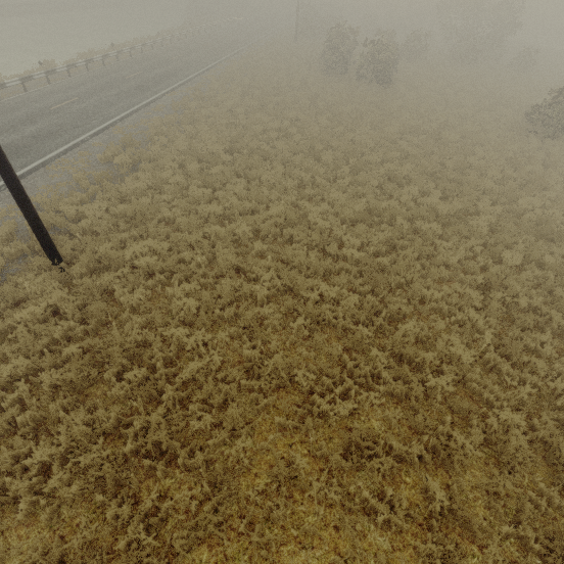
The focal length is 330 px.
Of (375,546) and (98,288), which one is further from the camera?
(98,288)

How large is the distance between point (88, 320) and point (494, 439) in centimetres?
875

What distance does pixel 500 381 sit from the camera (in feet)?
23.8

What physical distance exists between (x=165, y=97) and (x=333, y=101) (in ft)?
36.0

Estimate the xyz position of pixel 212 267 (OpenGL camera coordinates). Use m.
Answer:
(-2.05, 0.46, -9.81)

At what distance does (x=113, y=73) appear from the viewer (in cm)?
2392

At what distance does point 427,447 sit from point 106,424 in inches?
235

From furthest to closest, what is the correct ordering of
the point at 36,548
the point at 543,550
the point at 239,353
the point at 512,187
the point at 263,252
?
the point at 512,187 → the point at 263,252 → the point at 239,353 → the point at 36,548 → the point at 543,550

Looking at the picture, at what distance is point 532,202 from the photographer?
12.1m

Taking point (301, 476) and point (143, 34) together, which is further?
point (143, 34)

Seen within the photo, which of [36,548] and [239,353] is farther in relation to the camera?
[239,353]

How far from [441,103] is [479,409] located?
22.3 meters

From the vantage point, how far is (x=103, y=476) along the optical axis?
232 inches

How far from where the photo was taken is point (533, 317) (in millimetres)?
7819

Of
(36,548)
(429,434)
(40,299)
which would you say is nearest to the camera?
(36,548)

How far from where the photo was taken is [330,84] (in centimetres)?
2433

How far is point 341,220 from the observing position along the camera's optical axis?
11.4 metres

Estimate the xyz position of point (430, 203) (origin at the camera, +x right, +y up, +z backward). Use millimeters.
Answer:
(5524, 2911, -11677)

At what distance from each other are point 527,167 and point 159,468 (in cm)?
1818

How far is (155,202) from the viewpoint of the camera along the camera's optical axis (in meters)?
11.9
